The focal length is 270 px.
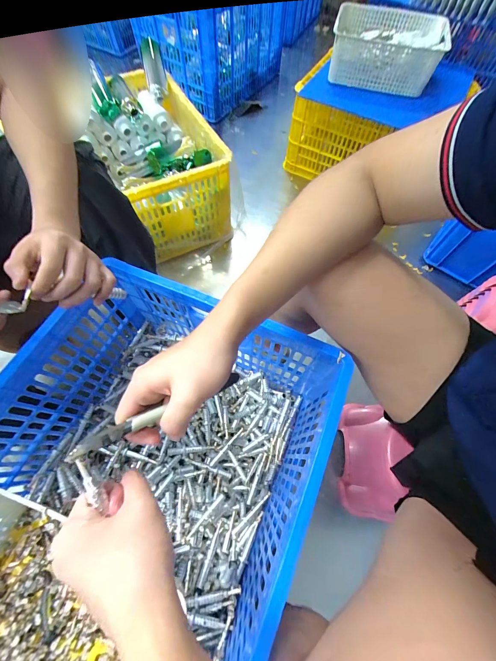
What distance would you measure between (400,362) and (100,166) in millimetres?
591

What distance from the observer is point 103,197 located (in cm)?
49.1

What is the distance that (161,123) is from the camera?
0.88 meters

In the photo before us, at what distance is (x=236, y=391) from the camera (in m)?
0.65

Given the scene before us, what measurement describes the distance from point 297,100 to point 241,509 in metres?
1.14

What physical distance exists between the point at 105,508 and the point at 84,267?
0.24 meters

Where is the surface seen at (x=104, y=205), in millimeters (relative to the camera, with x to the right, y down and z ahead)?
(-267, -233, 499)

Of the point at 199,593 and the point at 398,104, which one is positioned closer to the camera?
the point at 199,593

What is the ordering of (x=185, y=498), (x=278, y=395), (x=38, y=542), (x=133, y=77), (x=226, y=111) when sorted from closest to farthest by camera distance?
1. (x=38, y=542)
2. (x=185, y=498)
3. (x=278, y=395)
4. (x=133, y=77)
5. (x=226, y=111)

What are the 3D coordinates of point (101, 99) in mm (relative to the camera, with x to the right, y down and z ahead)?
(-433, -686, 797)

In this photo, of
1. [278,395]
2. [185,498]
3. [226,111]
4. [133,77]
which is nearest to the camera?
[185,498]

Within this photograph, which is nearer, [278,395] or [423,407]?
[423,407]

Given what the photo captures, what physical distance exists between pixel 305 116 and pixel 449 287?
0.80 meters

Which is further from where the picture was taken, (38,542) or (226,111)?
(226,111)

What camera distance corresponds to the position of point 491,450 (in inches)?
9.27

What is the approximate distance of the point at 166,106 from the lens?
2.821ft

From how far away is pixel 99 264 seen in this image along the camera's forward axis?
32.8cm

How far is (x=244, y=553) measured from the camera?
522mm

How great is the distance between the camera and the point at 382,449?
576 millimetres

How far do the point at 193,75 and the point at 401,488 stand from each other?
1445mm

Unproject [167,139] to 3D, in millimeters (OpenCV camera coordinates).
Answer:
(-281, -666, 935)

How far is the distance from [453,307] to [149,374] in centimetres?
38.2

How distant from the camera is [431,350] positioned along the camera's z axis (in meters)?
0.36
